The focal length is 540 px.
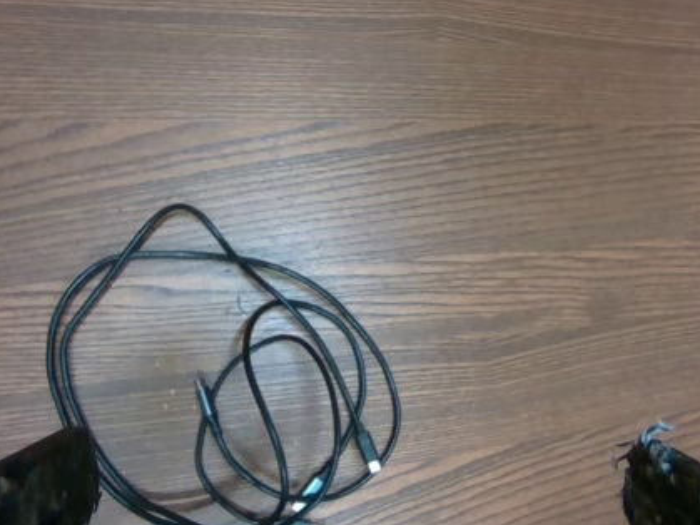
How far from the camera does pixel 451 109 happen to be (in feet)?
1.591

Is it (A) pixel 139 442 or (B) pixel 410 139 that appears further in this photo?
(B) pixel 410 139

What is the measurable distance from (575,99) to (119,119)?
1.342 ft

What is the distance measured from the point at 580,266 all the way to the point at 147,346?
1.231ft

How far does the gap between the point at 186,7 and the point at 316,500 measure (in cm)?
39.7

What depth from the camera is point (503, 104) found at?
1.637ft

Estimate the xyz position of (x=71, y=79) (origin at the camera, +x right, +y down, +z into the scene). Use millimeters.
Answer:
(-208, -136, 411)

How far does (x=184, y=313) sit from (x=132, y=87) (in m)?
0.177

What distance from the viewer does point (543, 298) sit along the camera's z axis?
1.570 ft

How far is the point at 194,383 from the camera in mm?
399

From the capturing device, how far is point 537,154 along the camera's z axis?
0.499 m

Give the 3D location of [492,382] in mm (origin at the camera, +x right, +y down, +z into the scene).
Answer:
(120, 101, 455)

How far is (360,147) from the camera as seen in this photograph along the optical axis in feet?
1.503

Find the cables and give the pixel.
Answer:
(244, 268)

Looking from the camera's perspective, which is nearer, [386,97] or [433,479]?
[433,479]

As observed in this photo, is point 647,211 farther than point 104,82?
Yes

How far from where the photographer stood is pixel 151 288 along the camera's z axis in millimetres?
402

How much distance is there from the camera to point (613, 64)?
1.765 feet
